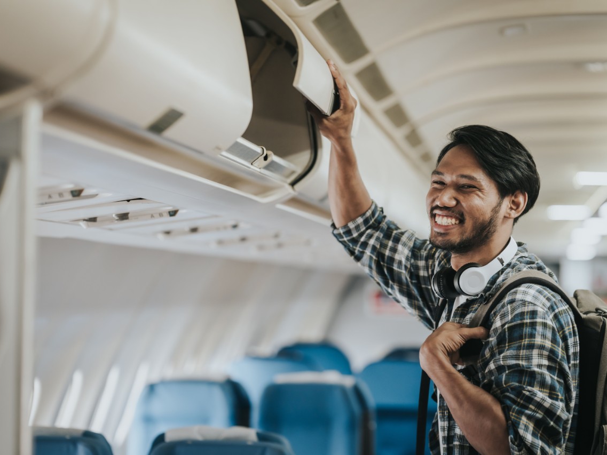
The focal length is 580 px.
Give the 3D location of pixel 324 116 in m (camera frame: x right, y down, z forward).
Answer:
(0.08, -0.39, 2.07)

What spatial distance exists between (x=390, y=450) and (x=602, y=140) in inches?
121

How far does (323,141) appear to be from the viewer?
2378mm

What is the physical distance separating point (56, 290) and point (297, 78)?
293cm

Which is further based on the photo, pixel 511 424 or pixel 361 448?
pixel 361 448

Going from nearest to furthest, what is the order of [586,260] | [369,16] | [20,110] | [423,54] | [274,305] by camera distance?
1. [20,110]
2. [369,16]
3. [423,54]
4. [274,305]
5. [586,260]

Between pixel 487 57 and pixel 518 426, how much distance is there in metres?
2.22

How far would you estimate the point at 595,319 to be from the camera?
1.75 metres

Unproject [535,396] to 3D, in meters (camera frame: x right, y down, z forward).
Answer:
(0.60, 0.44, 1.52)

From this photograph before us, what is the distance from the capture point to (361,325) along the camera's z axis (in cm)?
1265

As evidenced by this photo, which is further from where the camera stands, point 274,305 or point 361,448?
point 274,305

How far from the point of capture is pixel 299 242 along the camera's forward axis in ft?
13.7

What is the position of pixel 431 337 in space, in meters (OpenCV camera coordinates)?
(0.37, 0.32, 1.70)

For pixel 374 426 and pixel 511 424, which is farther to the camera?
pixel 374 426

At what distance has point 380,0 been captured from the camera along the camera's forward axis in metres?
2.36

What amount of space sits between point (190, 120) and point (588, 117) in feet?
11.2

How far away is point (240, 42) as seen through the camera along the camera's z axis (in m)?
1.62

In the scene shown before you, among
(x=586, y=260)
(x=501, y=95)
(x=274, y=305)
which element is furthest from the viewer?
(x=586, y=260)

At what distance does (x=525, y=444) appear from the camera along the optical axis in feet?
4.96

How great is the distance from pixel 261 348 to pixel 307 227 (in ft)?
20.2

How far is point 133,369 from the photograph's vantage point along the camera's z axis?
5271mm

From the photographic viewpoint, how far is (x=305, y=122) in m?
2.33

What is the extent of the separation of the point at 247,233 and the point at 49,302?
1.59 metres
